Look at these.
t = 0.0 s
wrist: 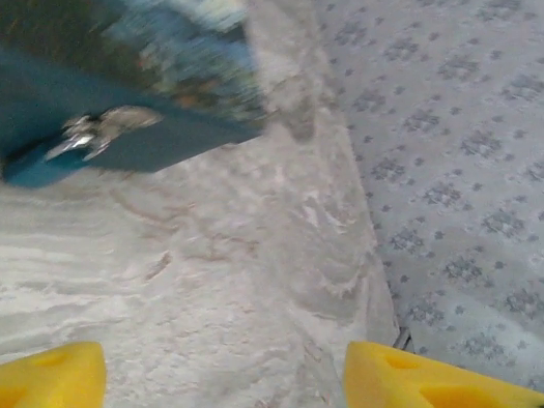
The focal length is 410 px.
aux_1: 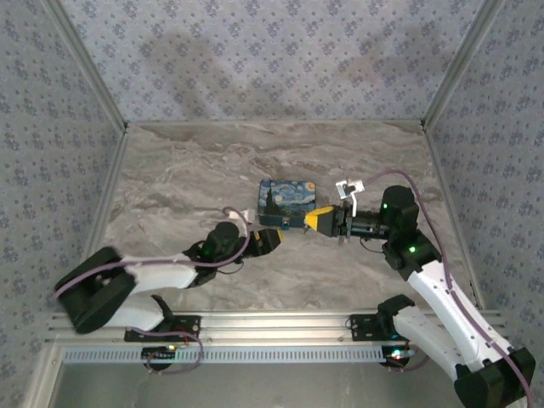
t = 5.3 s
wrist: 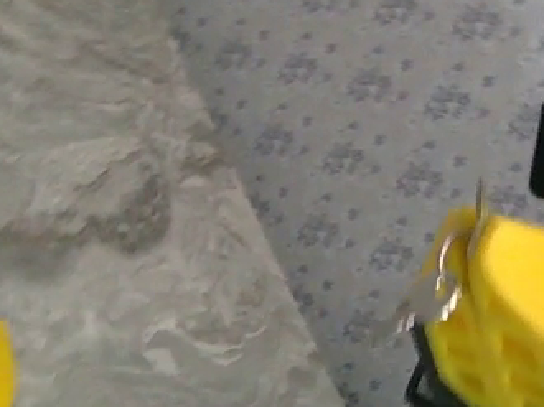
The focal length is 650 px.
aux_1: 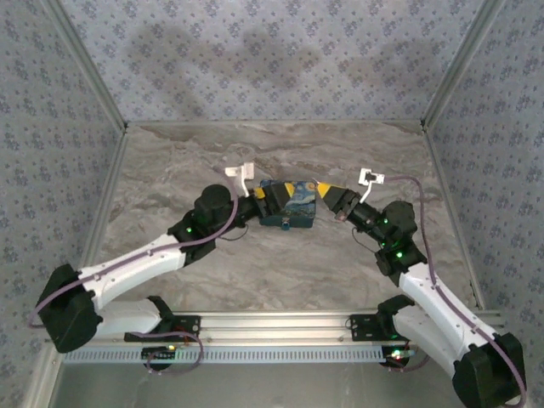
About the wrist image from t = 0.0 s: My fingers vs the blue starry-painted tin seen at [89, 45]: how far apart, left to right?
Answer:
The arm's lateral step to align the jaws with the blue starry-painted tin seen at [89, 45] is 0.040 meters left.
